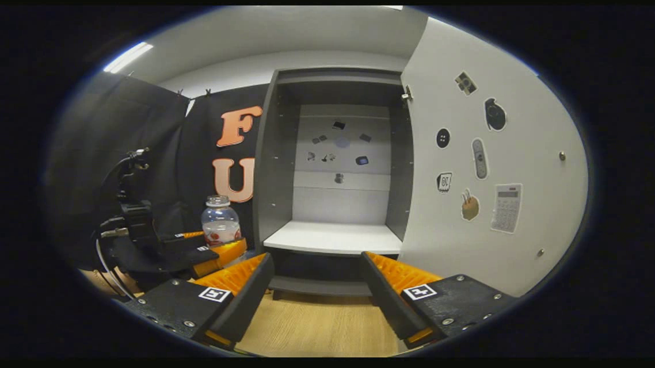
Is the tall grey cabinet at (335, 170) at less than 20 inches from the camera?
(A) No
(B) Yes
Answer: (A)
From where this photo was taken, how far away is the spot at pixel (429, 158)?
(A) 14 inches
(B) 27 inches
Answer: (A)
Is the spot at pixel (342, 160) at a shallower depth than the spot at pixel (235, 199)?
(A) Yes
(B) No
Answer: (A)
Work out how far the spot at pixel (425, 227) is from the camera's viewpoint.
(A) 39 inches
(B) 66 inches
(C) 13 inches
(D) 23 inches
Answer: (C)
